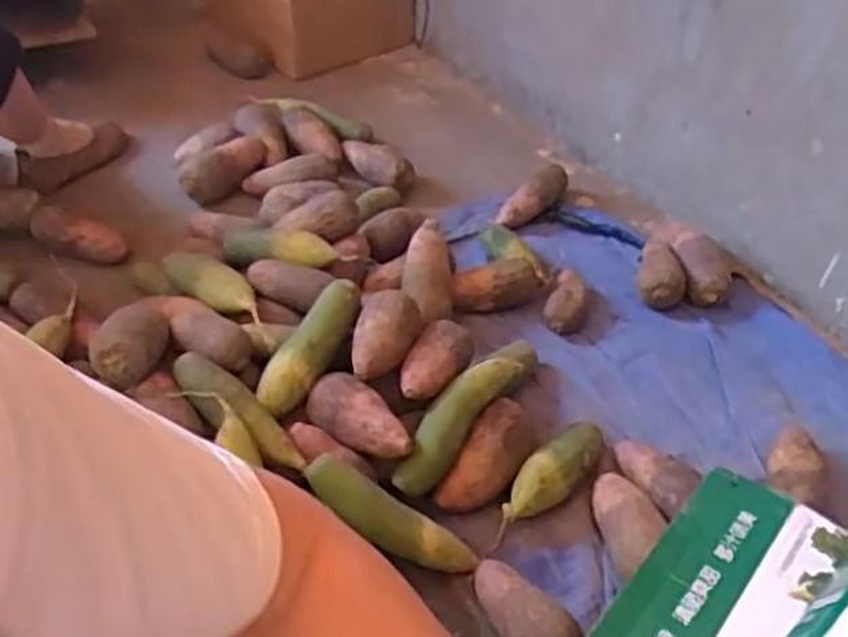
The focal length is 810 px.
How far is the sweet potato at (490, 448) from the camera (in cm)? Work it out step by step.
Edges: (519, 403), (444, 510)
Physical size ≈ 16.1 cm
Size in pixels = √((519 − 444)² + (510 − 403)²) = 131 px
Depth = focal length × physical size ÷ size in pixels = 810 × 16.1 ÷ 131 = 99.5 cm
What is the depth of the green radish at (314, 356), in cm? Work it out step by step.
Edges: (356, 285), (264, 407)
Physical size ≈ 19.0 cm
Size in pixels = √((356 − 264)² + (407 − 285)²) = 153 px
Depth = focal length × physical size ÷ size in pixels = 810 × 19.0 ÷ 153 = 100.6 cm
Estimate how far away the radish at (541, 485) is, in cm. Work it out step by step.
Edges: (596, 425), (493, 550)
Physical size ≈ 20.2 cm
Size in pixels = √((596 − 493)² + (550 − 425)²) = 162 px
Depth = focal length × physical size ÷ size in pixels = 810 × 20.2 ÷ 162 = 101.0 cm
